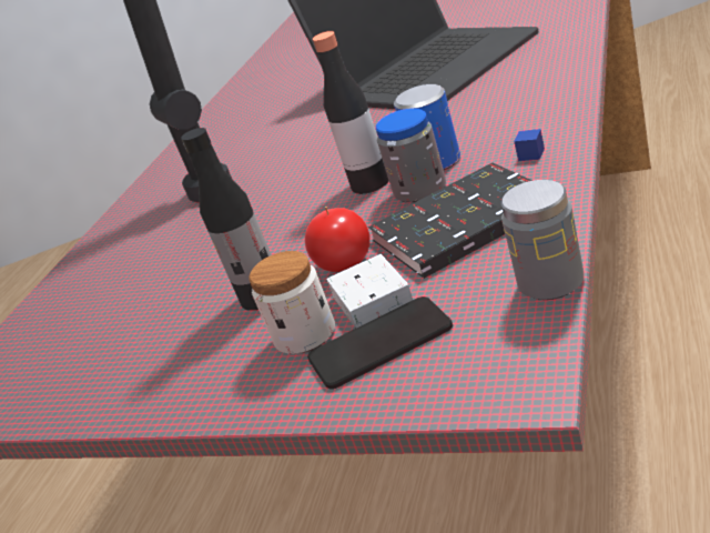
what is the distance from camera to the laptop at <406, 44> minus the distance to the phone at <378, 342>
a: 6.190 meters
b: 3.075 meters
c: 1.527 meters
d: 0.759 meters
d: 0.759 meters
Distance between the phone at <378, 342> and the laptop at <406, 44> please
a: 0.470 meters
b: 3.548 meters
c: 0.922 meters
d: 1.809 meters
c: 0.922 meters
Depth order question: does the book at <448, 221> come after the jar at <292, 302> going away from the camera?
a: Yes
b: No
a: Yes
Tell me the distance from the camera to pixel <375, 396>.
a: 0.221 meters
b: 1.652 meters
c: 0.432 meters
d: 0.845 meters
d: 0.845 meters
What is the depth separation between pixel <412, 33> and pixel <110, 494>, the farther of the two?
a: 0.446 meters
b: 0.763 meters
c: 1.304 meters
d: 0.261 meters
a: 0.446 meters
